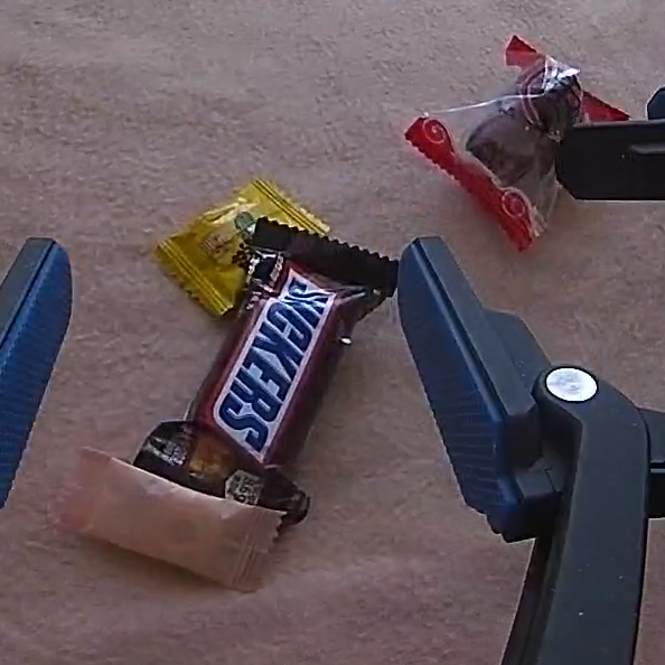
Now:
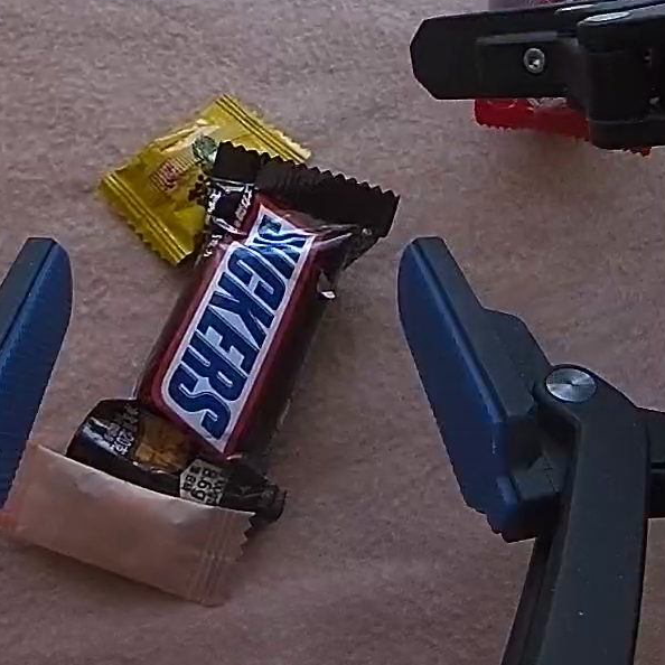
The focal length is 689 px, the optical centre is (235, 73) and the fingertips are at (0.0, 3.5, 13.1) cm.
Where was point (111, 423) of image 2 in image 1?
[169, 440]
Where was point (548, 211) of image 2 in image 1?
[525, 277]
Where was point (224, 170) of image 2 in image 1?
[260, 240]
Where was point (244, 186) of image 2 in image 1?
[277, 253]
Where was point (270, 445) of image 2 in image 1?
[297, 460]
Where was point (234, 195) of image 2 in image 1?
[269, 260]
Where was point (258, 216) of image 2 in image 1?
[288, 278]
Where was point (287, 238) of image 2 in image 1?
[312, 296]
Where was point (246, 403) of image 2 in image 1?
[281, 424]
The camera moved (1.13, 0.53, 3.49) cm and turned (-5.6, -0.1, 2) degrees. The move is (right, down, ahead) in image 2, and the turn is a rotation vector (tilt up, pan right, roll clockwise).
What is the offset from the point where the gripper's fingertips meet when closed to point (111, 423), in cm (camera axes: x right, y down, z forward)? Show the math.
In image 1: (169, 440)
Lens distortion: too large to triangulate
Depth by eye ~ 11.7 cm
Right of the camera ~ -2.3 cm
Down from the camera ~ 6.6 cm
From the fingertips = (right, down, depth) - fingertips = (-2.3, 6.6, 11.7) - (0.0, 3.5, 13.1) = (-2.3, 3.1, -1.4) cm
Between the fingers? no
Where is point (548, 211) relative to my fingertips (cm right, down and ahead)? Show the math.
In image 1: (525, 277)
Lens distortion: too large to triangulate
Depth by eye ~ 16.7 cm
Right of the camera ~ 8.3 cm
Down from the camera ~ 3.7 cm
From the fingertips = (right, down, depth) - fingertips = (8.3, 3.7, 16.7) - (0.0, 3.5, 13.1) = (8.3, 0.2, 3.6) cm
Between the fingers? no
